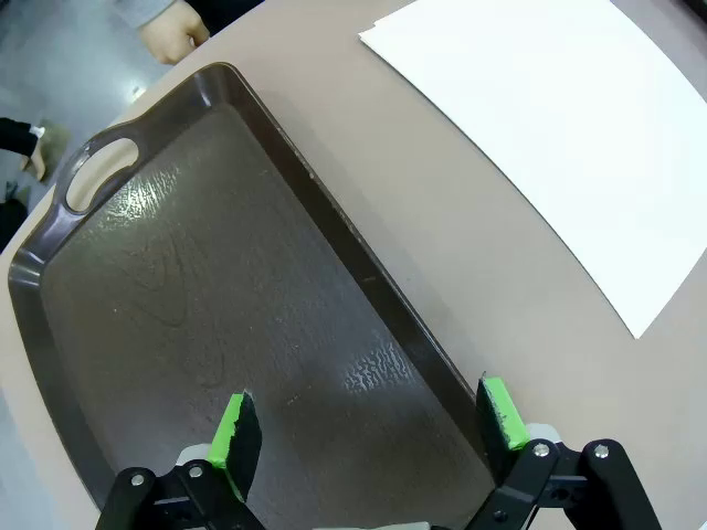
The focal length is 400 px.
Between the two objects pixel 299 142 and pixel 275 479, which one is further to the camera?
pixel 299 142

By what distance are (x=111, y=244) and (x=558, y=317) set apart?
1.085ft

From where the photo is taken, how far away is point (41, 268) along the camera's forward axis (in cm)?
29.2

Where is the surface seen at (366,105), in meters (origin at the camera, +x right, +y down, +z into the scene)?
(0.011, -0.117, 0.268)

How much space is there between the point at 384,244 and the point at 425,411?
0.106 metres

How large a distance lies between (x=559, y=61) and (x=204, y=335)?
1.092ft

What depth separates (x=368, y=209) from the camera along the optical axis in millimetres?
256

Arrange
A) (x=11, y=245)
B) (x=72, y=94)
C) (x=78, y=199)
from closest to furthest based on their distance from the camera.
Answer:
1. (x=78, y=199)
2. (x=11, y=245)
3. (x=72, y=94)

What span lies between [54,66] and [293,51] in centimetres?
228.8

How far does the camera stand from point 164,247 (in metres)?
0.270

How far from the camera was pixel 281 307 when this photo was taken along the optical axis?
0.250 meters

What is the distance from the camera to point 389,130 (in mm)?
263

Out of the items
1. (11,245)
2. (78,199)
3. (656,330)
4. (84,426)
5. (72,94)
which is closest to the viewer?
(656,330)

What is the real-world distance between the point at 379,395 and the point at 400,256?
8.7cm

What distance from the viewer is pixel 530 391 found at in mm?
224

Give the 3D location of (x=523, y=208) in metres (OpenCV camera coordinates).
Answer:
(0.112, -0.040, 0.241)

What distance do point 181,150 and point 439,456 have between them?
0.928ft

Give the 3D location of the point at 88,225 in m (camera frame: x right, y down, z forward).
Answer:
(-0.222, -0.037, 0.287)

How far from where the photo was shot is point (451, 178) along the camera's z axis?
0.251 meters

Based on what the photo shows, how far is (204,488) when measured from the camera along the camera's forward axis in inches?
3.26

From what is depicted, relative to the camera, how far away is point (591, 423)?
0.213 meters

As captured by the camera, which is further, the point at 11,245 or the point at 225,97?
the point at 11,245

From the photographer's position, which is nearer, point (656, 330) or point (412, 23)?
point (656, 330)
